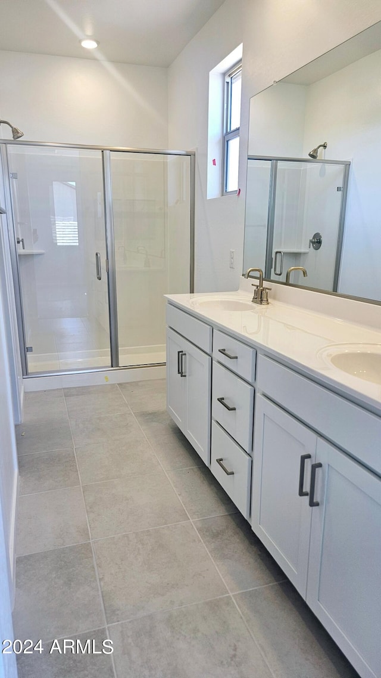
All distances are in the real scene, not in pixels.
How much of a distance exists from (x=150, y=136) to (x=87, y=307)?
5.43 ft

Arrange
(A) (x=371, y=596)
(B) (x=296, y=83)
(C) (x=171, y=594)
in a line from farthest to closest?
(B) (x=296, y=83), (C) (x=171, y=594), (A) (x=371, y=596)

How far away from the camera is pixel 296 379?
1271mm

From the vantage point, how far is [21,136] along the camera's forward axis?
10.5 ft

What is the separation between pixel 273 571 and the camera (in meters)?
1.58

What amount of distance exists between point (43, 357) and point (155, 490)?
85.7 inches

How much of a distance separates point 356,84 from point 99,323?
2.83m

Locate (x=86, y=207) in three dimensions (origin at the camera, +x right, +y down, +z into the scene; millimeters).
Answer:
(-914, -1151, 3807)

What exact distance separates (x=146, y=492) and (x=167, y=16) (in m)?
2.97

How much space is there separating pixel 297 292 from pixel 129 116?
2.70m

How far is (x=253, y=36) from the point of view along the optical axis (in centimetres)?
237

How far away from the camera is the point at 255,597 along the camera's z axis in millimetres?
1462

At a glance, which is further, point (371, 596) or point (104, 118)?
point (104, 118)

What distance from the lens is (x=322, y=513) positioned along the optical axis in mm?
1164

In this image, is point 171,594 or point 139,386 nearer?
point 171,594

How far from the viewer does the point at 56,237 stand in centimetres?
383

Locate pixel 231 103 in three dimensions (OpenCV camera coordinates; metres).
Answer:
(0.28, -1.63, 3.02)

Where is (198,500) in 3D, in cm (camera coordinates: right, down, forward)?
(4, 74, 201)

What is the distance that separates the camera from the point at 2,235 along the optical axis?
2547 millimetres

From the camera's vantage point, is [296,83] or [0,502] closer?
[0,502]

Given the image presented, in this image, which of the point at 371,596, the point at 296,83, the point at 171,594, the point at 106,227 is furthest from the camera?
the point at 106,227

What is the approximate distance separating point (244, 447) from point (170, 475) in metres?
0.69

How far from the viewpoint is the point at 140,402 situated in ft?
10.5
